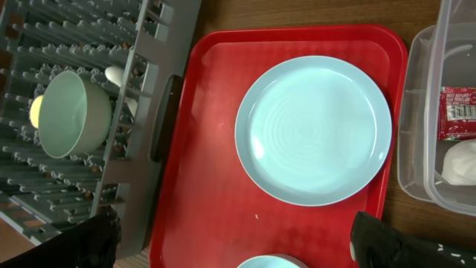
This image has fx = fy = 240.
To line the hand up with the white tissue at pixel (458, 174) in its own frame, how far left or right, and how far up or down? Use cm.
20 cm to the right; 5 cm down

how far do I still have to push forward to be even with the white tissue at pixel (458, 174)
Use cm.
11 cm

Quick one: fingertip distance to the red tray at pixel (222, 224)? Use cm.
27 cm

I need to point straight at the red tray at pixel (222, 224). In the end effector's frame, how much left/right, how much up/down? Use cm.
2 cm to the left; 19 cm down

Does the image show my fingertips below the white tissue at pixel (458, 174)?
yes

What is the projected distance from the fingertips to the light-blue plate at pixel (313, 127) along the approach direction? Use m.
0.21 m

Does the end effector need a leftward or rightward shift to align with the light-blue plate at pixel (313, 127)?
right

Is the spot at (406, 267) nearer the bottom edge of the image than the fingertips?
yes

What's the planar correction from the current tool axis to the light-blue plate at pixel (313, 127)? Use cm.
10 cm to the right; 5 cm down

